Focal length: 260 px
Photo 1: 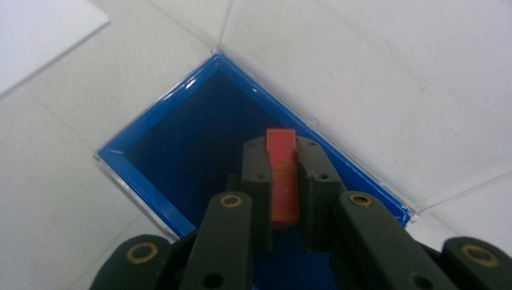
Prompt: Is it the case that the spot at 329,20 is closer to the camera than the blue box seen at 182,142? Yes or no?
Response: No

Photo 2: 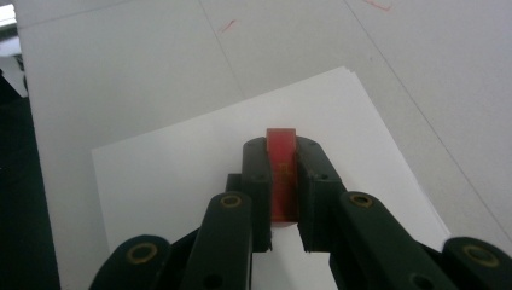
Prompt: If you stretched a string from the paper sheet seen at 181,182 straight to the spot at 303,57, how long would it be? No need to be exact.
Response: ~101 millimetres

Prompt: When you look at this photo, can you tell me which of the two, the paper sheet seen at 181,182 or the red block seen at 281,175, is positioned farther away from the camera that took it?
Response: The paper sheet

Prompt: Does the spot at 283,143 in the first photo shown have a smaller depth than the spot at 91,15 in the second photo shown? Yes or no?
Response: Yes

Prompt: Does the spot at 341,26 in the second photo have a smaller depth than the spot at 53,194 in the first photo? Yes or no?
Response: No

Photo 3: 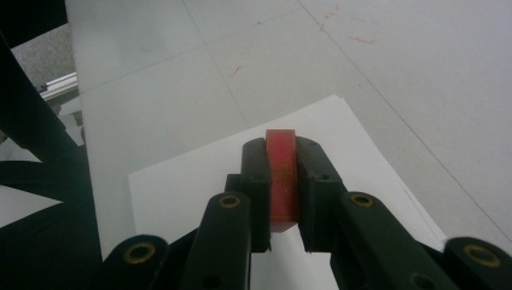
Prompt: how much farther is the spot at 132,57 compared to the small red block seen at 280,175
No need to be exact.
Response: ~122 millimetres

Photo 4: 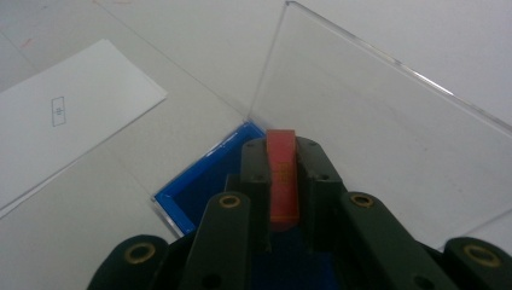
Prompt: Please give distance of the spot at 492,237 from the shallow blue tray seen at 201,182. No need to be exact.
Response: ~188 millimetres

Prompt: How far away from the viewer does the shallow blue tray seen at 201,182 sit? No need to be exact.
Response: ~168 millimetres

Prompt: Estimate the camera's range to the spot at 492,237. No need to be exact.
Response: ~165 millimetres

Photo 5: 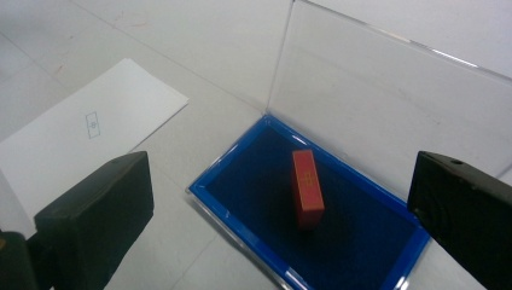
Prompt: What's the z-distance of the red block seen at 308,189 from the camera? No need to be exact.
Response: ~129 millimetres

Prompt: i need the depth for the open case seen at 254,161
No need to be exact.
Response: ~185 millimetres

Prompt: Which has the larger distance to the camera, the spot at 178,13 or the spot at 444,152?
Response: The spot at 178,13

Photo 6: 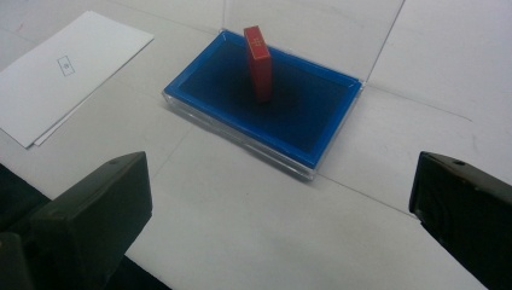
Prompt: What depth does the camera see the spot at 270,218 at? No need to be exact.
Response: ~171 millimetres

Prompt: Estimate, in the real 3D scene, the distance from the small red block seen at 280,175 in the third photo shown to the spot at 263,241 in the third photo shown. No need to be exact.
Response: ~24 millimetres

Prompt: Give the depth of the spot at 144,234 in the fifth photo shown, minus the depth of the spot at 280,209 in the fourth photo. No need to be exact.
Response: 94 millimetres

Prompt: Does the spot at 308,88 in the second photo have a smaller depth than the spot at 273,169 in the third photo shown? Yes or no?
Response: No

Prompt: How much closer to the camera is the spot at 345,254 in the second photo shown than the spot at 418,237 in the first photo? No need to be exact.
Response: 75 millimetres

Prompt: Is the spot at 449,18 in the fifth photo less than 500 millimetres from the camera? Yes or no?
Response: Yes

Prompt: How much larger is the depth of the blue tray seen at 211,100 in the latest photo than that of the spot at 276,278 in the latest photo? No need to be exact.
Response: ~49 millimetres

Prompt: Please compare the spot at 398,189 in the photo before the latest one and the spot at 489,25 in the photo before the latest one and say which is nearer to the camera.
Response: The spot at 398,189 in the photo before the latest one

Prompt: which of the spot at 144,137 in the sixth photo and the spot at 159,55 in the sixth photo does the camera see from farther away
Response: The spot at 159,55 in the sixth photo

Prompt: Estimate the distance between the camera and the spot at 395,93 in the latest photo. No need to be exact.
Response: ~212 millimetres

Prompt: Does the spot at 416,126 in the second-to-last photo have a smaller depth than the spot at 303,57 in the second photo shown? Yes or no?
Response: No

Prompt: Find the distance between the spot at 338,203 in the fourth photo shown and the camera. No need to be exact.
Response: ~72 millimetres

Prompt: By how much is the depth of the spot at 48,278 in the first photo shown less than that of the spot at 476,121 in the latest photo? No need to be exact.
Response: 74 millimetres

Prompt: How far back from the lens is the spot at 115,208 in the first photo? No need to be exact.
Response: ~133 millimetres

